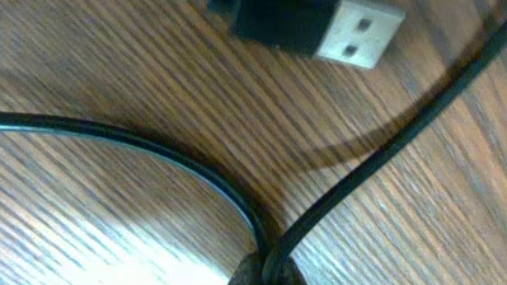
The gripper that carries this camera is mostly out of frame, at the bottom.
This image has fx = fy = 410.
<question>distance from camera to the plug located at (291,9)?</question>
<answer>7.6 cm</answer>
<question>Is the gripper pointing at the plug located at (291,9) tightly enough, meaning within 2.5 cm? (Y/N)</question>
<answer>N</answer>
